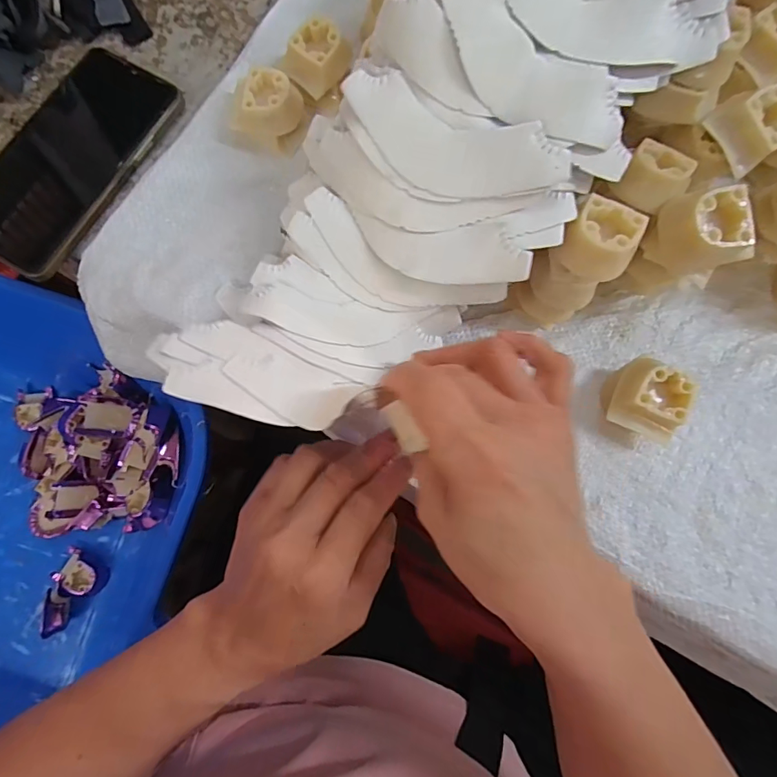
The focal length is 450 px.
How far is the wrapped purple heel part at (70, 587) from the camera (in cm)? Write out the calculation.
Edges: (100, 558), (40, 635)
Physical span ~ 10.4 cm
Span in the image = sqrt((100 - 40)**2 + (635 - 558)**2) = 98 px
Distance = focal length * physical span / span in the image = 450 * 10.4 / 98 = 47.8 cm
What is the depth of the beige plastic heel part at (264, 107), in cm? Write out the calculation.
Edges: (234, 105), (304, 106)
Physical span ~ 4.7 cm
Span in the image = sqrt((304 - 234)**2 + (106 - 105)**2) = 70 px
Distance = focal length * physical span / span in the image = 450 * 4.7 / 70 = 30.2 cm
